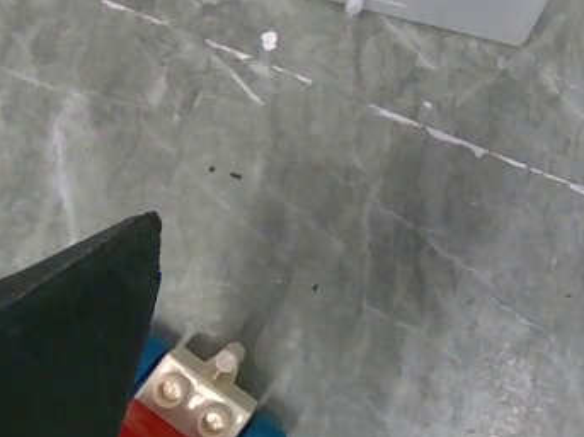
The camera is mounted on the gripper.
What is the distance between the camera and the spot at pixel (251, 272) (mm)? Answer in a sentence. Relative to the camera, the spot at pixel (251, 272) sits at a depth of 261 millimeters.
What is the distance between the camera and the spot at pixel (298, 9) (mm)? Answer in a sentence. Relative to the camera, the spot at pixel (298, 9) sits at a depth of 263 millimeters.
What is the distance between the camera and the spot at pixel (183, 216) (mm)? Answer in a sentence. Relative to the camera, the spot at pixel (183, 216) sits at a depth of 263 millimeters.
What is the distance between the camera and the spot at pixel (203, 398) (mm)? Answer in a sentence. Relative to the camera, the spot at pixel (203, 398) sits at a depth of 232 millimeters.
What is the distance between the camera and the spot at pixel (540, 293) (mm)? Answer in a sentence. Relative to the camera, the spot at pixel (540, 293) sits at a depth of 253 millimeters.
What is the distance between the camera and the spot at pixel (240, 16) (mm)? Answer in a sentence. Relative to the camera, the spot at pixel (240, 16) sits at a depth of 264 millimeters.
